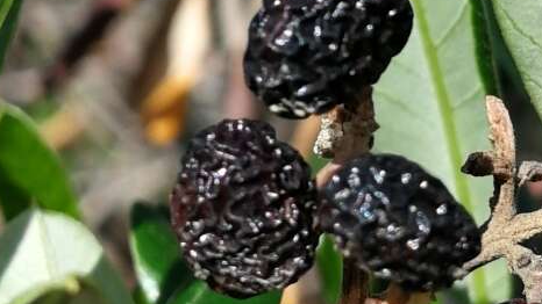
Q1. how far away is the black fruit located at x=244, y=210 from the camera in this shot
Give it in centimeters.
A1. approx. 15.7 cm

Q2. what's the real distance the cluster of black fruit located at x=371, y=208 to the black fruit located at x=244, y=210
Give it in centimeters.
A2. approx. 1.3 cm

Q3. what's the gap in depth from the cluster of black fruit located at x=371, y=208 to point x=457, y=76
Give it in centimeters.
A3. approx. 3.3 cm

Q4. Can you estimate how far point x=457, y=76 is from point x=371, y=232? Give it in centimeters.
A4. approx. 3.6 cm

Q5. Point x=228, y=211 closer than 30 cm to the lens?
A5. yes

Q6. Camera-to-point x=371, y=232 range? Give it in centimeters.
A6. approx. 14.8 cm

